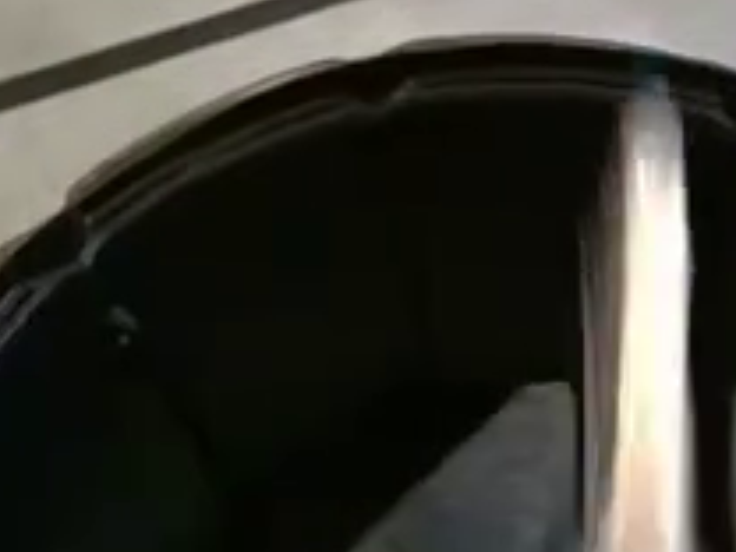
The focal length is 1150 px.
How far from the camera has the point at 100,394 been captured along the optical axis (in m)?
0.20

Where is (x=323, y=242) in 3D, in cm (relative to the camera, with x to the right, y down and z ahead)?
(-0.7, -0.6, 21.0)

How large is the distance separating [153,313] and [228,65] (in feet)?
5.18

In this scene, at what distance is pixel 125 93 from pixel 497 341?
1.56m

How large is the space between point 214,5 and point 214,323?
1.71 metres

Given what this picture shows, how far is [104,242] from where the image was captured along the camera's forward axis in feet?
0.64

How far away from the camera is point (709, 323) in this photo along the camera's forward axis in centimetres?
21.6

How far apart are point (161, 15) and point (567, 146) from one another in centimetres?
171.7

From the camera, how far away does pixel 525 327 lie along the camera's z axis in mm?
227

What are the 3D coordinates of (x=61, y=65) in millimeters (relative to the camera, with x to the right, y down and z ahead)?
(-454, -319, 1783)

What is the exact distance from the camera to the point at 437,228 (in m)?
0.21

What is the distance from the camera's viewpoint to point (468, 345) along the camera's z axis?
0.753 ft

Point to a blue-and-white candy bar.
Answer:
[638,373]

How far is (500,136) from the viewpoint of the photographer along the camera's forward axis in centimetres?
20.1

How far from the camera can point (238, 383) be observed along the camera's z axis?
8.51 inches
